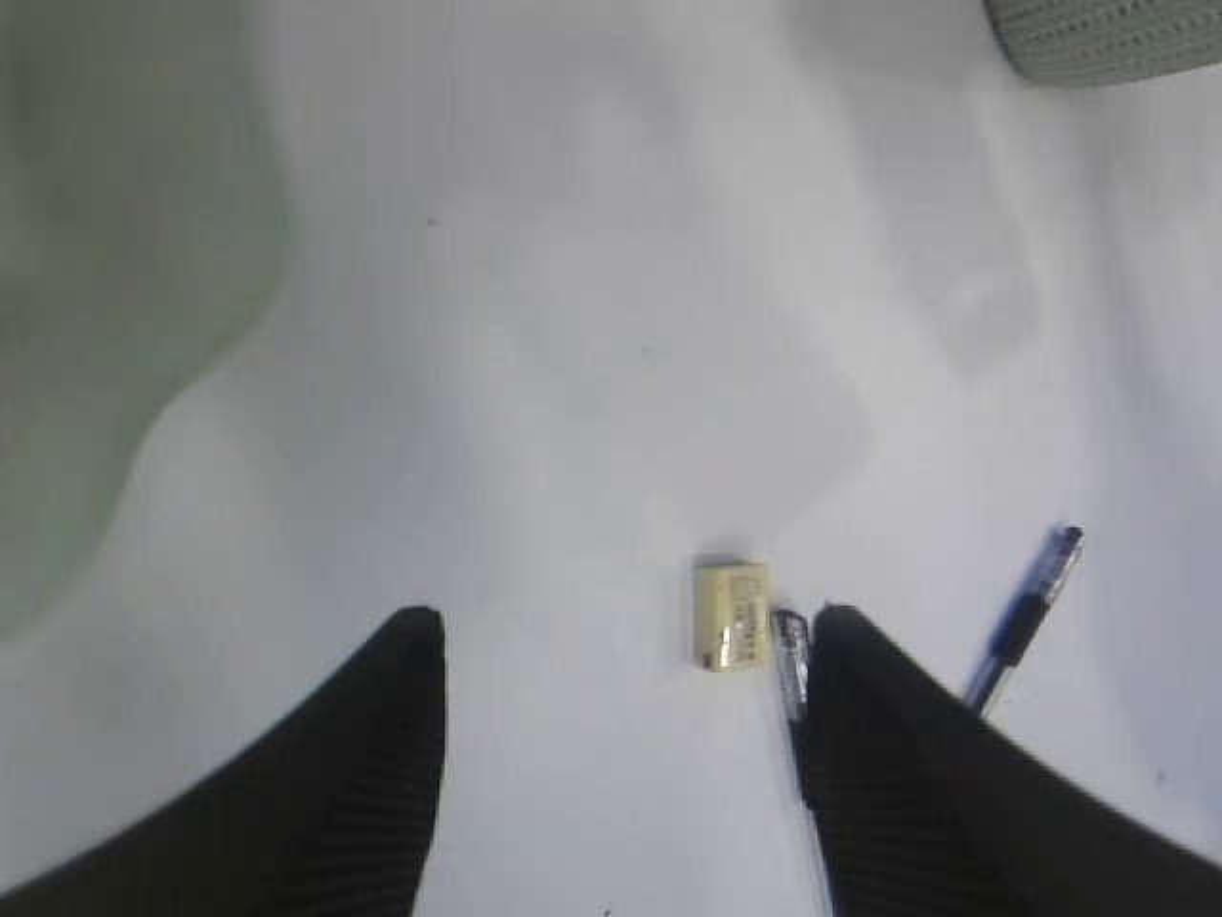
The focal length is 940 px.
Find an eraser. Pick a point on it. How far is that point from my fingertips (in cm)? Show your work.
Where the fingertips would meet: at (628, 675), depth: about 12.0 cm
Eraser: at (730, 610), depth: about 29.6 cm
Forward = object depth - fingertip depth = 29.6 - 12.0 = 17.6 cm
Right of the fingertips: about 3.5 cm
Down from the fingertips: about 2.6 cm
Distance = sqrt(forward^2 + right^2 + down^2) = sqrt(17.6^2 + 3.5^2 + 2.6^2) = 18.1 cm
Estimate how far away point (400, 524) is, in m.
0.251
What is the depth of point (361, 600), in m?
0.245
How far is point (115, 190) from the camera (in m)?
0.213
